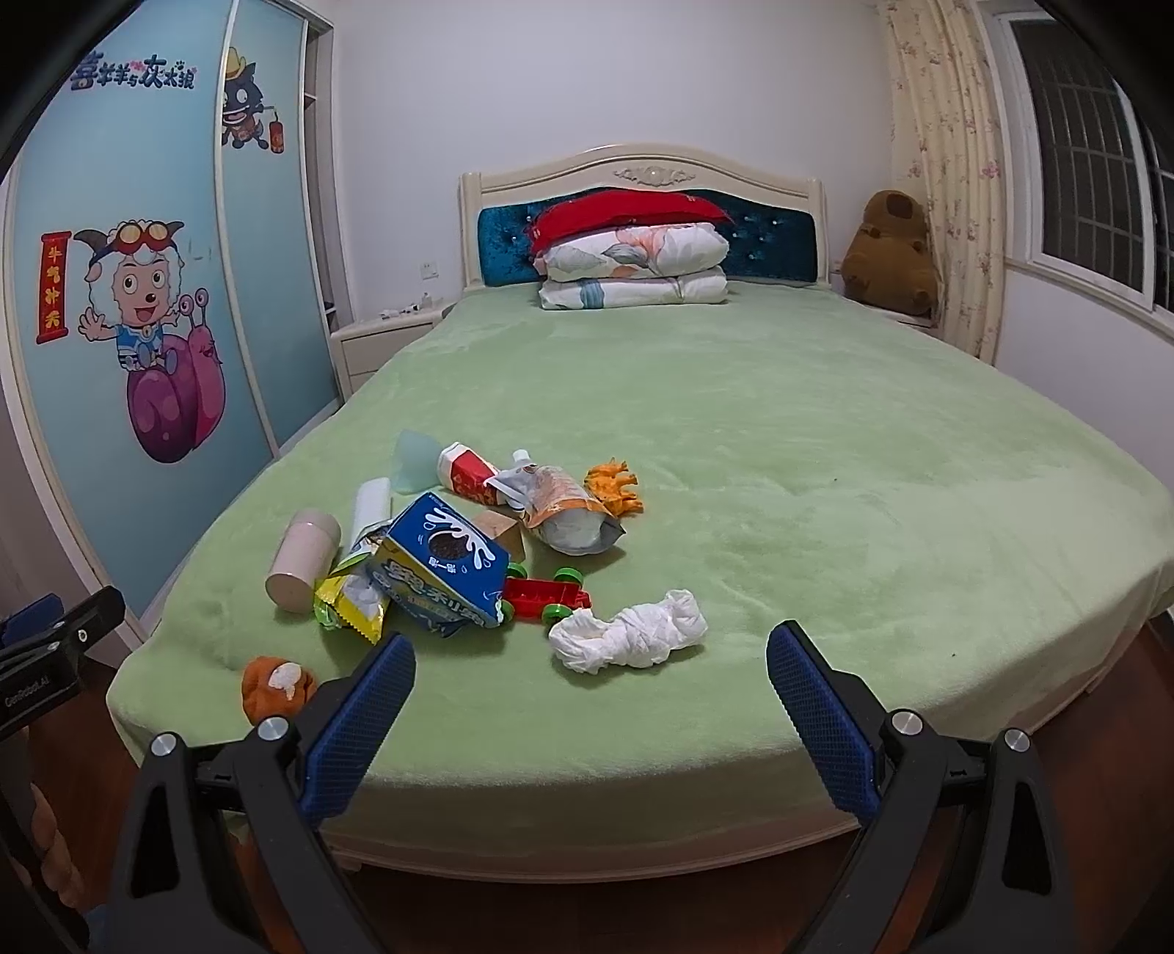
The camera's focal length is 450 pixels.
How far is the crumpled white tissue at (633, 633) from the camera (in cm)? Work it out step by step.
Actual size ~ 9.0 cm
Opposite edges: (553, 652), (705, 618)
Apparent size = sqrt((705 - 553)**2 + (652 - 618)**2) = 156 px
Depth = focal length * actual size / apparent size = 450 * 9.0 / 156 = 26.0 cm
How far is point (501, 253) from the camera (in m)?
1.764
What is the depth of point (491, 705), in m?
0.235
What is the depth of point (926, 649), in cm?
22.5
